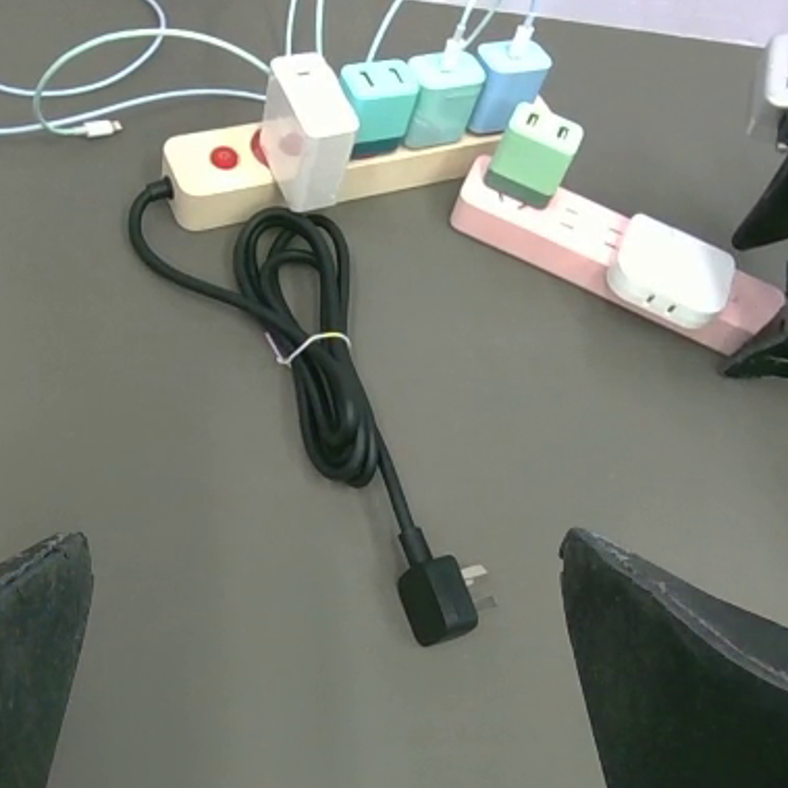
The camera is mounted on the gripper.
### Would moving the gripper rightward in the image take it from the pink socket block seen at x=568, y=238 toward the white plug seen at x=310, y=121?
no

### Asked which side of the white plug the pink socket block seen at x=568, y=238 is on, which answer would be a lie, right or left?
left

